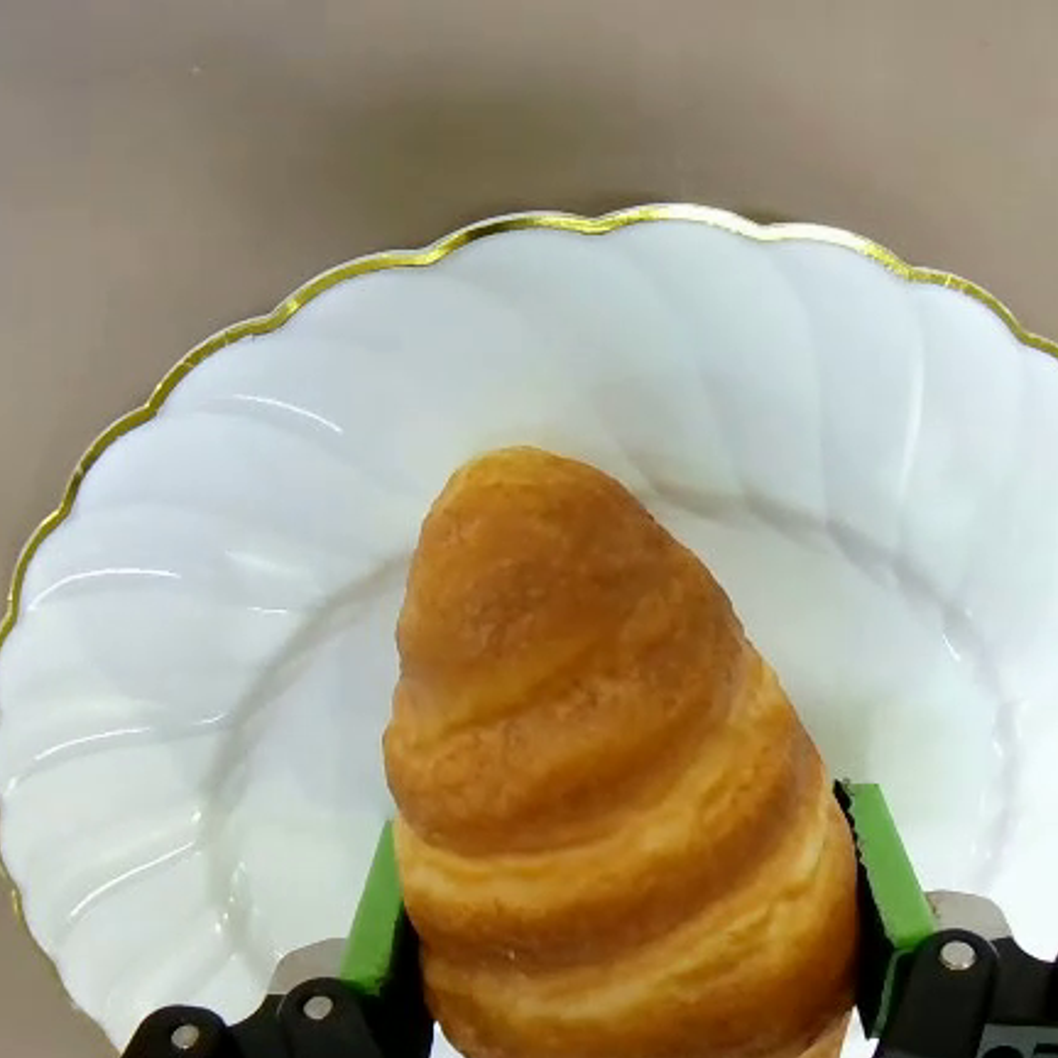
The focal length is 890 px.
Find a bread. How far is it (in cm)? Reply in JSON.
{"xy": [623, 833], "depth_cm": 10.0}
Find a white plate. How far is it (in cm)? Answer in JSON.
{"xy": [939, 537], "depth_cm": 11.9}
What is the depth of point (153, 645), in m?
0.118
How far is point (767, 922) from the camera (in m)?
0.102
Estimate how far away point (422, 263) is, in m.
0.097
